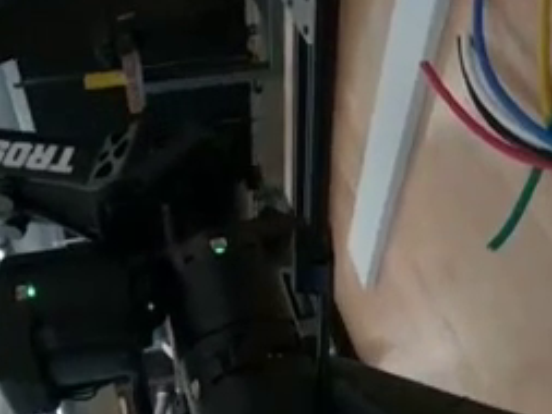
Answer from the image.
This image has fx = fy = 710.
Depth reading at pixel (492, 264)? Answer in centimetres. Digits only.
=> 39.1
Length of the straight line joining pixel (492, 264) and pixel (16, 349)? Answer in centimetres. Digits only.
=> 25.1
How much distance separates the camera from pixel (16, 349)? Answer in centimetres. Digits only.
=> 29.0
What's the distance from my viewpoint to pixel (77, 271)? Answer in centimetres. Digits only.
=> 30.4
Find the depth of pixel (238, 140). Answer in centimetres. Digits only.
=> 36.5
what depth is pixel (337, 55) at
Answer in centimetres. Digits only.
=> 61.7
